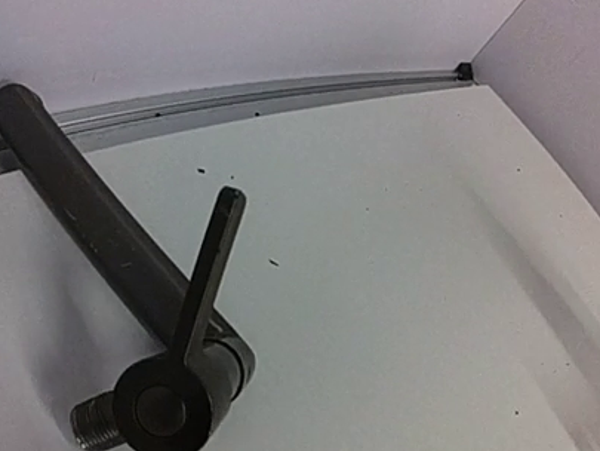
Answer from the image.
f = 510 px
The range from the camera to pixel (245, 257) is 263 mm.
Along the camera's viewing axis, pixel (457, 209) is 389 mm out.
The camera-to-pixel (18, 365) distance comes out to 174 mm.
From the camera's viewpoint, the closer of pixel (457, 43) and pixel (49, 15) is pixel (49, 15).
